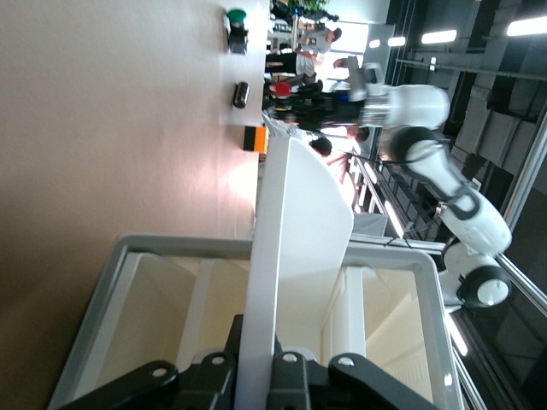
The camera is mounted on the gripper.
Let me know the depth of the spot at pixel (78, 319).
approx. 10.4 inches
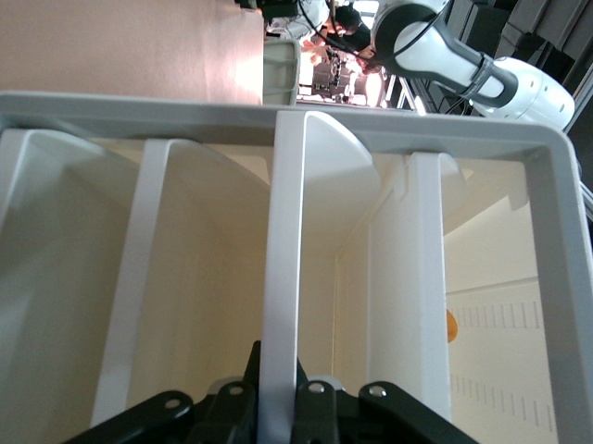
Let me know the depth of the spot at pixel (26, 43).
approx. 8.0 inches
